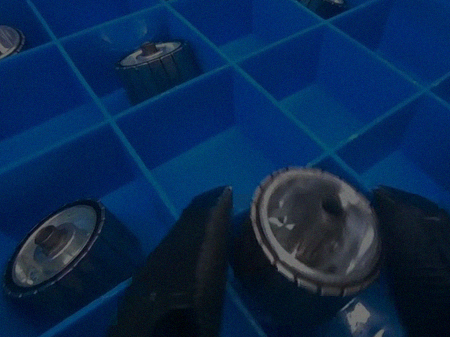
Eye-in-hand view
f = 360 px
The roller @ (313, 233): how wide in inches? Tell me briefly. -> The breadth of the roller @ (313, 233) is about 1.6 inches.
